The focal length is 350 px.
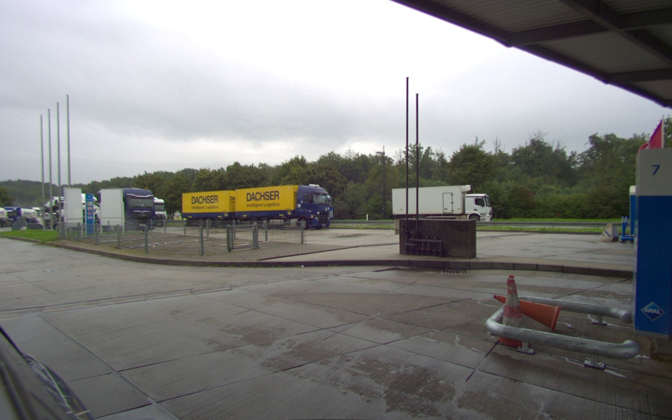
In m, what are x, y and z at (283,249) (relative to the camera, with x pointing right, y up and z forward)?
(-1.73, -1.45, 12.72)

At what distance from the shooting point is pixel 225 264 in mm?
9796

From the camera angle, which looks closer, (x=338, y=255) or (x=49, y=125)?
(x=338, y=255)

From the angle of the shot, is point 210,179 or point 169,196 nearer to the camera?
point 210,179

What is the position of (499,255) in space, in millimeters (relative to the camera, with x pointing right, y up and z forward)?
(5300, -1436, 10987)

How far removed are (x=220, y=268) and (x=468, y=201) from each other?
30.6 m

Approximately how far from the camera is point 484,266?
8.87 m

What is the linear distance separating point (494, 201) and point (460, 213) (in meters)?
7.28

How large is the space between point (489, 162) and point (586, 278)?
128ft

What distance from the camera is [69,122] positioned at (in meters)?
25.3

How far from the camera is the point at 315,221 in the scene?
99.6 ft

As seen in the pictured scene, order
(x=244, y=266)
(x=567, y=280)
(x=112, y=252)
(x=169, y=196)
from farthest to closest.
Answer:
(x=169, y=196) > (x=112, y=252) > (x=244, y=266) > (x=567, y=280)

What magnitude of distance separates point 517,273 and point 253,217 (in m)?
29.1

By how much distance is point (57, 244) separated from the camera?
17.5 metres

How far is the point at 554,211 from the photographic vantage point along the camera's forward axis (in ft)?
128

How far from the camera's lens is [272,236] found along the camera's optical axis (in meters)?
15.9

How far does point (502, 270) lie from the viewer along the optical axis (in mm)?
8503

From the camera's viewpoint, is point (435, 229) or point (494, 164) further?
point (494, 164)

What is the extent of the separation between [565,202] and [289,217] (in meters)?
30.4

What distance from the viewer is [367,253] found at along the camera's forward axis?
11419mm

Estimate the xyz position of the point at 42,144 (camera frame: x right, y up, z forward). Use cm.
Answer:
(-2469, 535, 2995)

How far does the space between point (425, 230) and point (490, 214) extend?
91.9 feet

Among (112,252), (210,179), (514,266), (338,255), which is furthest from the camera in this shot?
(210,179)
